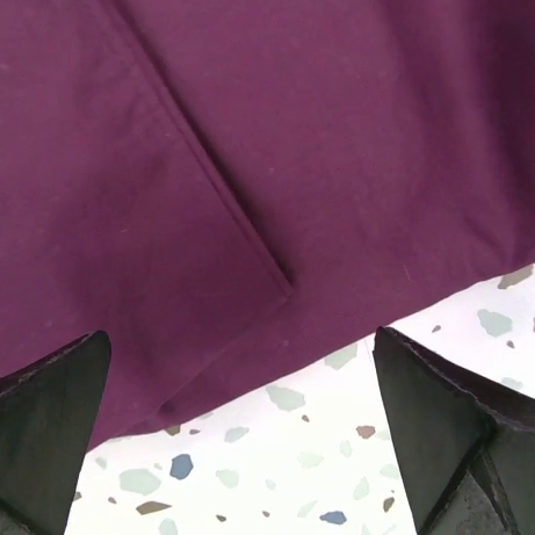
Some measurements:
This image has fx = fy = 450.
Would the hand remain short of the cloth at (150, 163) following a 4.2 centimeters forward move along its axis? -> Yes.
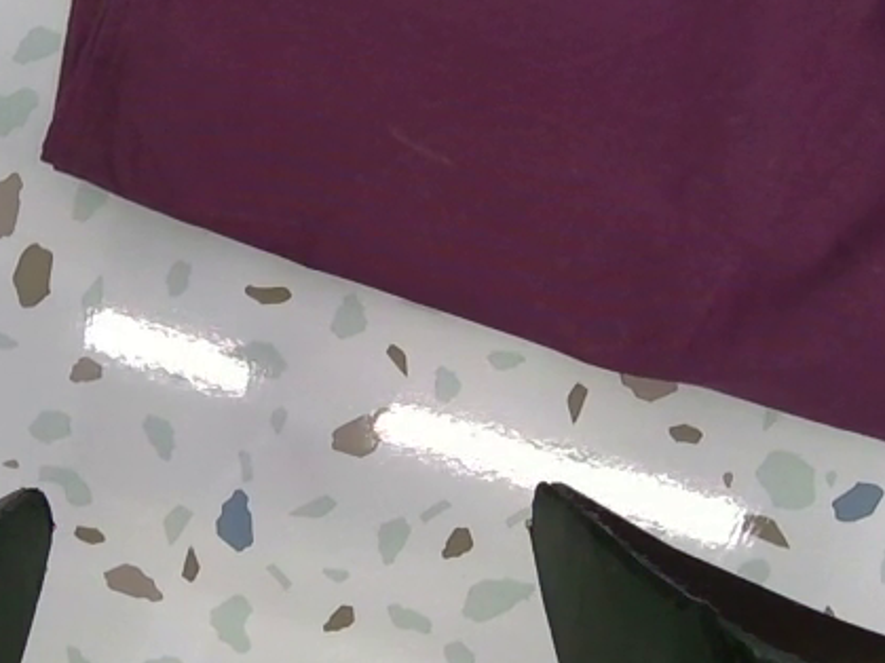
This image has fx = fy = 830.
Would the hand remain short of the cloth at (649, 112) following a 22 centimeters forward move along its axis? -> No.
